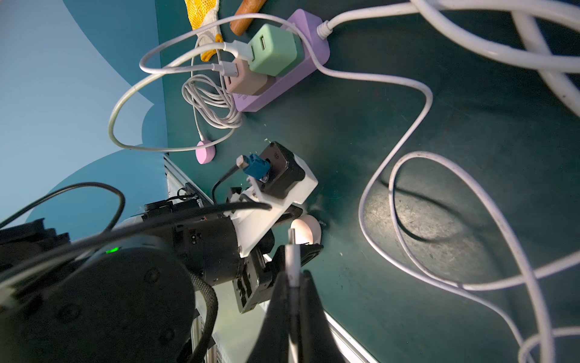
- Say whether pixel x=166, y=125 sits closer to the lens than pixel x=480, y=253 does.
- Nope
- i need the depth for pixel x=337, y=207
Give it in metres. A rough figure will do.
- 0.25 metres
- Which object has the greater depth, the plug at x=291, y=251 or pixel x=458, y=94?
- Pixel x=458, y=94
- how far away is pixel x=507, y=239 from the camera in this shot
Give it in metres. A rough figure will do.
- 0.15 metres
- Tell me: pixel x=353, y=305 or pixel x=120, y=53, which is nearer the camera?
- Pixel x=353, y=305
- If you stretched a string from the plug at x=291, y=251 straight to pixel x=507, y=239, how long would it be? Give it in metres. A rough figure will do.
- 0.17 metres
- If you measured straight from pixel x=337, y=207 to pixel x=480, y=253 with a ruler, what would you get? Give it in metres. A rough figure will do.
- 0.13 metres
